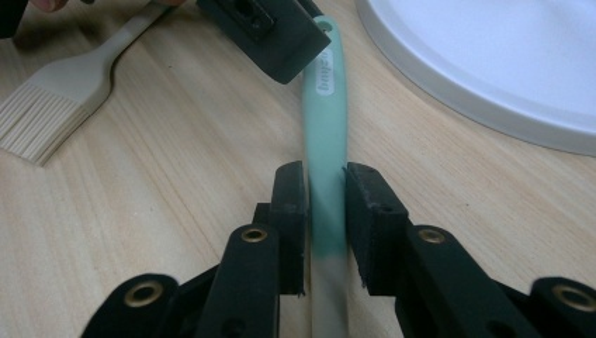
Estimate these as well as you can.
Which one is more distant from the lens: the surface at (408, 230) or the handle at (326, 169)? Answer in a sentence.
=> The handle at (326, 169) lies farther out.
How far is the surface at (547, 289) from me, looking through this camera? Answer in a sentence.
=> It's about 5.5cm away.
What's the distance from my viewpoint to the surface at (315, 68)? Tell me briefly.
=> Roughly 10.9cm.
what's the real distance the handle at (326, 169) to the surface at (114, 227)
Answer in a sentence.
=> It's about 7.9cm.
